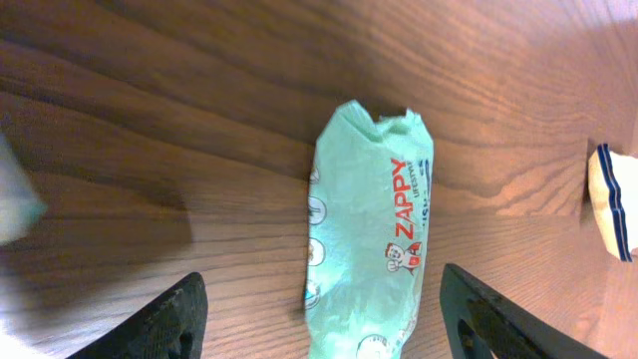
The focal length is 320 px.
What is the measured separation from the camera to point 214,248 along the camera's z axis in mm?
118

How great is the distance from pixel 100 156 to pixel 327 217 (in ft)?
0.29

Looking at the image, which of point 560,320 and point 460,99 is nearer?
point 460,99

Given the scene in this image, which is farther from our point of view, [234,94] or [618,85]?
[618,85]

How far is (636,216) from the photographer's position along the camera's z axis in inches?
15.56

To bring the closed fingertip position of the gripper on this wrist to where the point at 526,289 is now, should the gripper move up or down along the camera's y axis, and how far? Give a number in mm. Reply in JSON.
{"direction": "down", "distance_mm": 78}

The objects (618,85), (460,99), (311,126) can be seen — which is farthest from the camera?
(618,85)

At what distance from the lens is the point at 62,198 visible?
89mm

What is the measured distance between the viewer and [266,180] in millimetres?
128

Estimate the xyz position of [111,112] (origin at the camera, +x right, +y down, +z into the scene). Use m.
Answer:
(-0.060, -0.019, 0.094)

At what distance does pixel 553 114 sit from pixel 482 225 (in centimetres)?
16.0

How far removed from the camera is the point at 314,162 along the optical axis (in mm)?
140

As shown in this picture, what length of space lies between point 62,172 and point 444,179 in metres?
0.19

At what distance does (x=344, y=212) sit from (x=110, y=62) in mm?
102

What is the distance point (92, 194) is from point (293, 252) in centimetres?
7.8

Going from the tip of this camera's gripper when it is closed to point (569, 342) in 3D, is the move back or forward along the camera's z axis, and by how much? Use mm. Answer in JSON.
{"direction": "back", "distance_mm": 39}

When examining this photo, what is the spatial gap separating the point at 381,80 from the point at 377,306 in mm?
109

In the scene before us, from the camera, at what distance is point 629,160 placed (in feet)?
1.38

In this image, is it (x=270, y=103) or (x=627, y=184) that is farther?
(x=627, y=184)

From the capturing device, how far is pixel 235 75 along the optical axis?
116 millimetres

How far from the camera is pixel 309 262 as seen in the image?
5.70 inches

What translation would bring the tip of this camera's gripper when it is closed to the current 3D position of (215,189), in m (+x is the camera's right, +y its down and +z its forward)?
(-0.036, -0.031, 0.021)

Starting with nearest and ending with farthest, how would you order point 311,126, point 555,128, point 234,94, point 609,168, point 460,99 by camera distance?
point 234,94
point 311,126
point 460,99
point 555,128
point 609,168

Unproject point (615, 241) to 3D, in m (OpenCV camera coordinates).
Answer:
(0.366, 0.078, 0.392)

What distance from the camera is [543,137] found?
0.30 meters

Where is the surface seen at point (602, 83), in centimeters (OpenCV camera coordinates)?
(36.5, -12.1, 40.9)

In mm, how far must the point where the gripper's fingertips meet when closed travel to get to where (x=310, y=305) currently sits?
56
